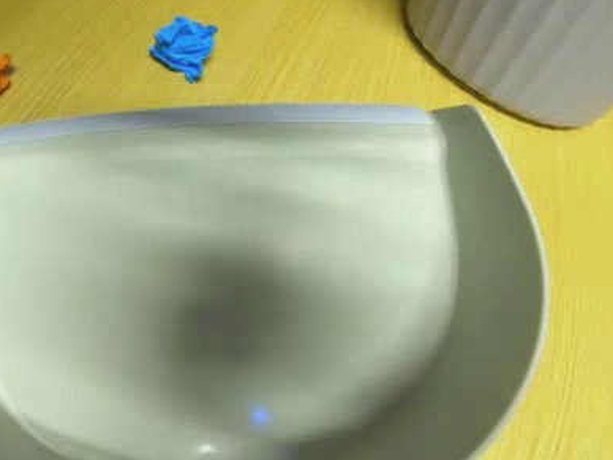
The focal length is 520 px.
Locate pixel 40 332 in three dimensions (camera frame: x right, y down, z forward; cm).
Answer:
(-8.9, 3.8, 14.9)

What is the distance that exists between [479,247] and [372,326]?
0.159 ft

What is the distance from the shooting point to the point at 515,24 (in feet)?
0.864

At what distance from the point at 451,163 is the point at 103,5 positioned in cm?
30.5

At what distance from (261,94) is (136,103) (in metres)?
0.077

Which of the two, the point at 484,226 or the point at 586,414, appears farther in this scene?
the point at 586,414

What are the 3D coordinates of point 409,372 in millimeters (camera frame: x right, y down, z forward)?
(35, 51, 155)

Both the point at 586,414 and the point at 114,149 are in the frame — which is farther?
the point at 586,414

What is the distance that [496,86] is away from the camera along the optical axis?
314mm

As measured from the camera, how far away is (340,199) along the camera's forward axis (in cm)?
17.9

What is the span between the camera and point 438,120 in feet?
0.625

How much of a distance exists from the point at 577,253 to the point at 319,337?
0.687 feet

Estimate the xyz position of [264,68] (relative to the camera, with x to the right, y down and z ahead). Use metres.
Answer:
(-0.023, -0.121, 0.318)

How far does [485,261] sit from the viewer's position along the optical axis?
0.163 m

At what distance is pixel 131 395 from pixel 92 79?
239 millimetres

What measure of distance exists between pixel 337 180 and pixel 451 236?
0.152 ft

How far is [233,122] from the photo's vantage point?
6.88 inches

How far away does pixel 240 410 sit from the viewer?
0.491 ft

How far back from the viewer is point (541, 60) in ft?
0.903

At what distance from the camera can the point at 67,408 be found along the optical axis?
14.0 centimetres

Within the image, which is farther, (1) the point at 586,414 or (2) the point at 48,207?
(1) the point at 586,414
